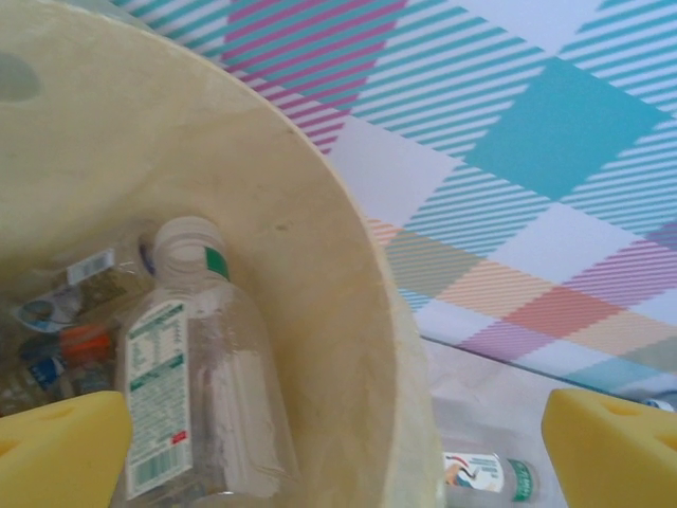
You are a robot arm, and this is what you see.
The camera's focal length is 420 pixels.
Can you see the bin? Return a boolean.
True
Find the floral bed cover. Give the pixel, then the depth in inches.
Not visible
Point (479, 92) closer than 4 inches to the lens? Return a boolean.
False
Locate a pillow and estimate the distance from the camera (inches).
No pillow in this image
